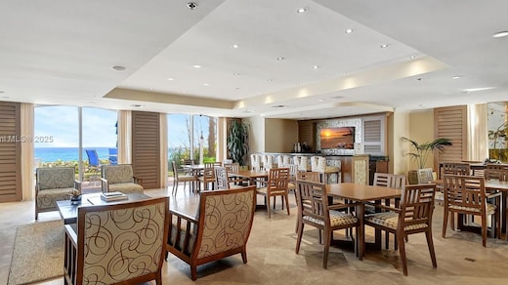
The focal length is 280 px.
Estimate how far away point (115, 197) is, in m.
4.20
